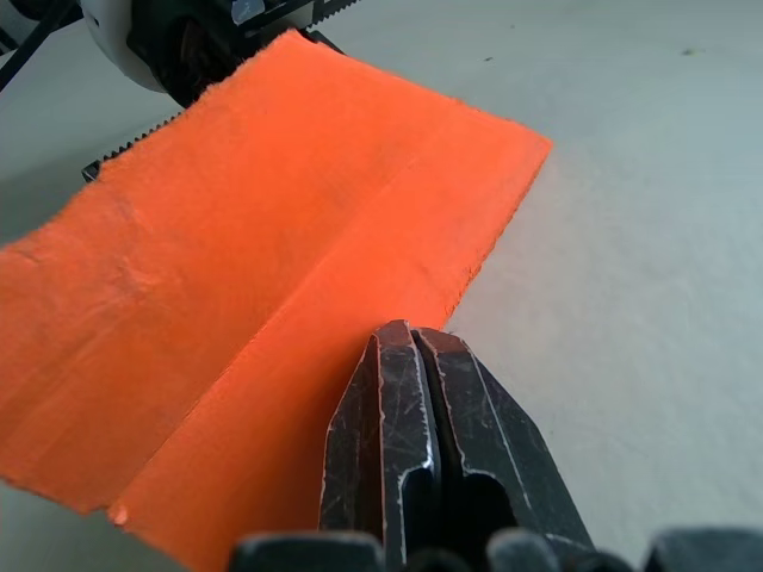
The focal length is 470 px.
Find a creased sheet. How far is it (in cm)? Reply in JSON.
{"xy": [274, 240], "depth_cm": 11.3}
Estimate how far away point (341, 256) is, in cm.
11.5
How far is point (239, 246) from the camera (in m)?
0.110
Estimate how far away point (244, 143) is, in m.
0.123
